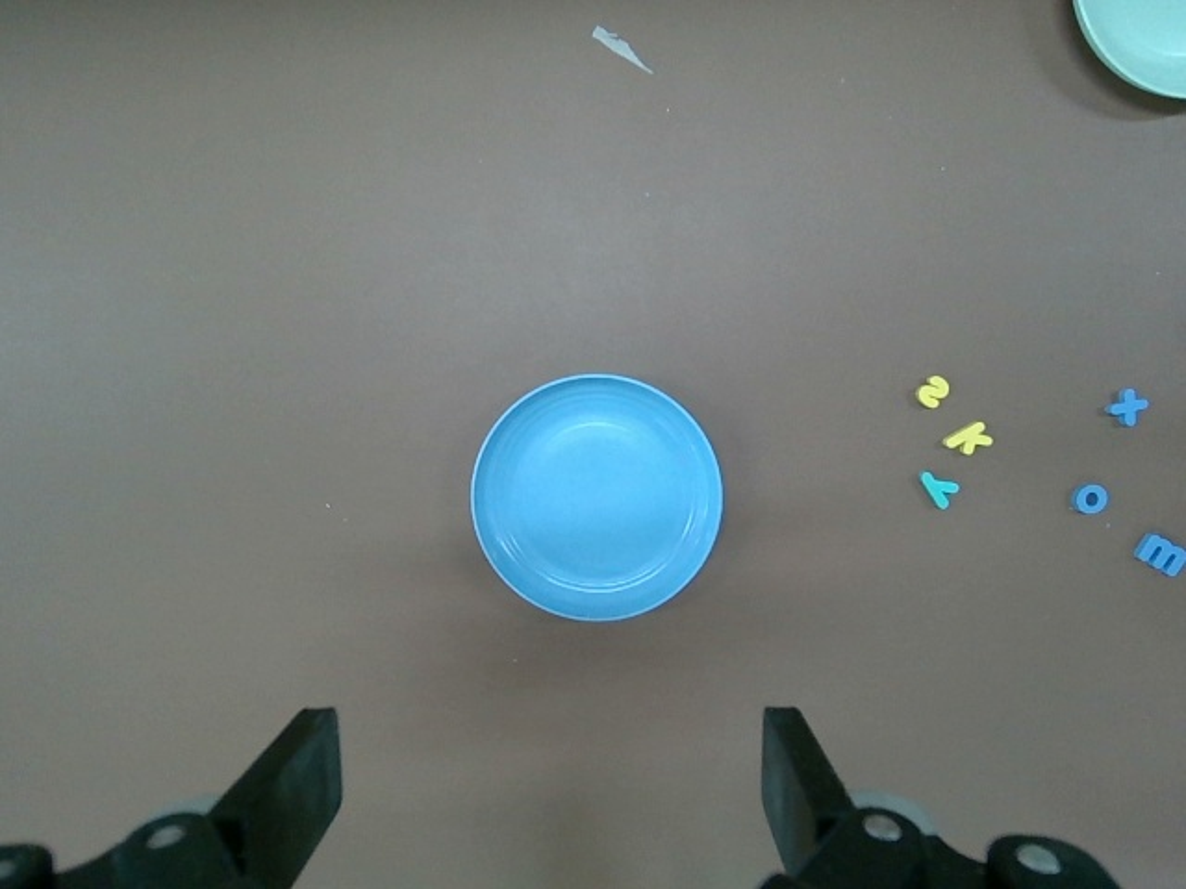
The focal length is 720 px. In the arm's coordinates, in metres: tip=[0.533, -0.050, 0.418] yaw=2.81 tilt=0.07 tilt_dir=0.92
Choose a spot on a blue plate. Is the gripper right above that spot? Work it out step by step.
Blue plate: pixel (595, 495)
Spot straight below the gripper: (597, 451)
Offset right in the image ≈ -0.002 m
Offset up in the image ≈ -0.035 m
Image right, in the arm's axes = (cos(yaw), sin(yaw)) = (cos(2.81), sin(2.81)) = (-0.946, 0.326)
Image up, in the arm's axes = (-sin(yaw), cos(yaw)) = (-0.326, -0.946)
Move = offset right × image right + offset up × image up = -0.002 × (-0.946, 0.326) + (-0.035) × (-0.326, -0.946) = (0.013, 0.032) m
Target = tip + move = (0.533, -0.050) + (0.013, 0.032) = (0.546, -0.018) m
Length of the move = √(0.013² + 0.032²) = 0.035 m
Lined up (within 0.02 m)? 0.035 ≥ 0.02, so no
